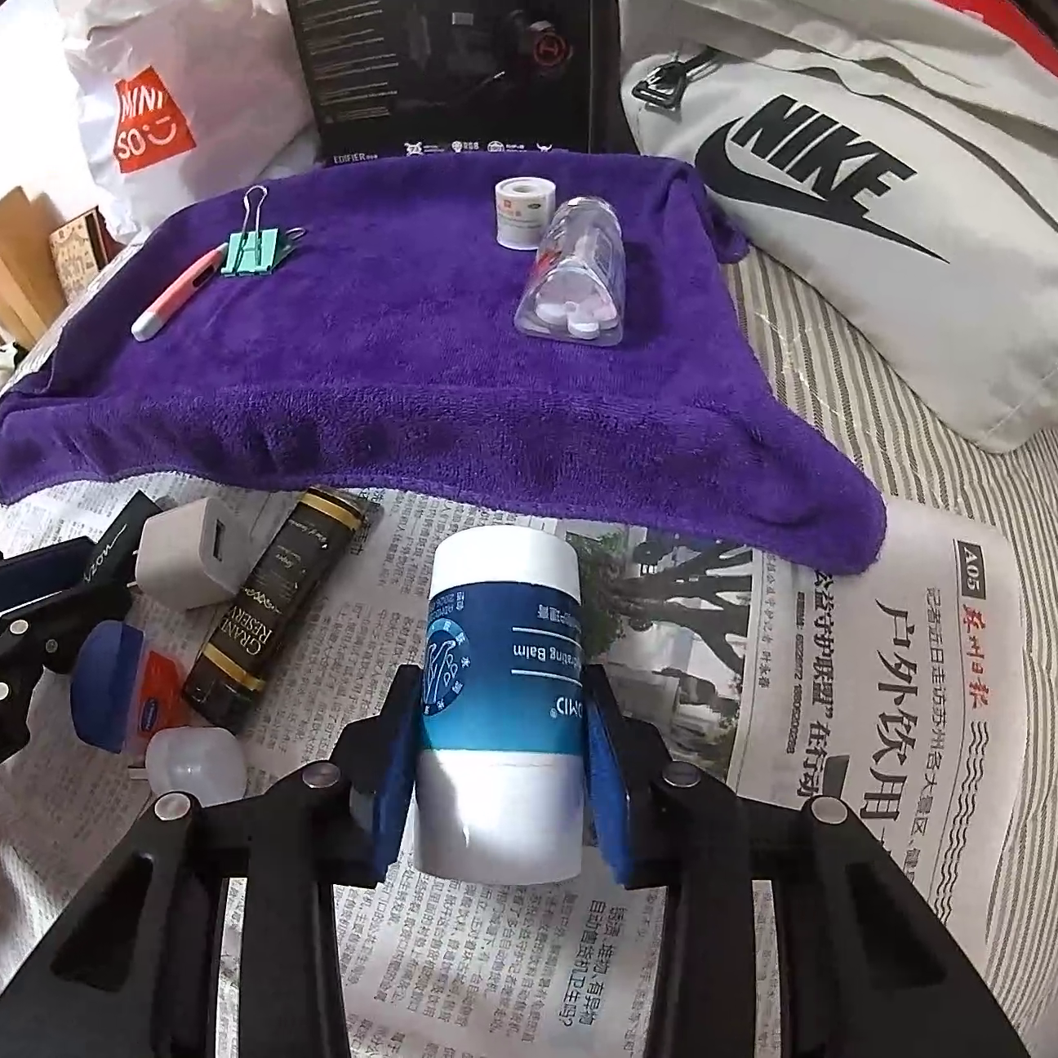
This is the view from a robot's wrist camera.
grip width for the blue-and-white balm jar ... 32mm
est. distance the newspaper @ 446,967 to the grey Nike bag @ 846,193 ... 307mm
